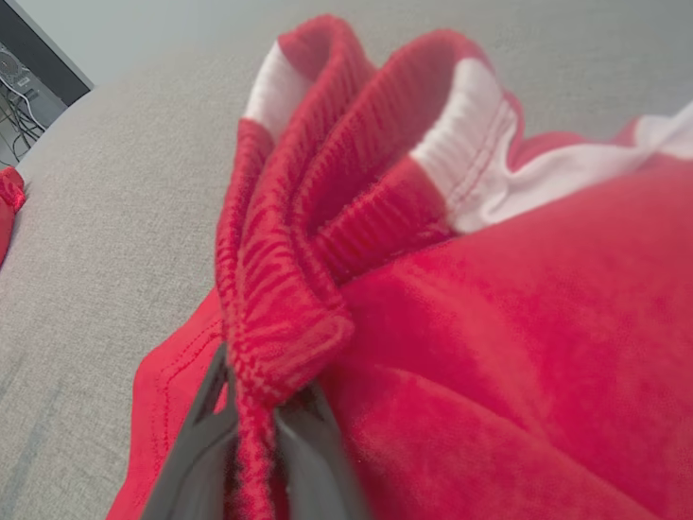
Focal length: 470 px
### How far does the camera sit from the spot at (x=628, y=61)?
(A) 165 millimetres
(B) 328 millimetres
A

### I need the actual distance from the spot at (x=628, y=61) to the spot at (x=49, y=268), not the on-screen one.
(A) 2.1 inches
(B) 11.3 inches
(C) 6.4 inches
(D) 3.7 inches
B

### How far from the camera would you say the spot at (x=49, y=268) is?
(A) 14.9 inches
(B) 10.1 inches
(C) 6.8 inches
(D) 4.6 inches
B

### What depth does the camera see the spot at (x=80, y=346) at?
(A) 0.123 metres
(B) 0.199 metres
B

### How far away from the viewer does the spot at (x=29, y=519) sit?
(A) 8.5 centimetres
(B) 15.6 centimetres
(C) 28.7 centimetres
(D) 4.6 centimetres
B

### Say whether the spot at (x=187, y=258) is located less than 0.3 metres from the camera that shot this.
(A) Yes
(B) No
A

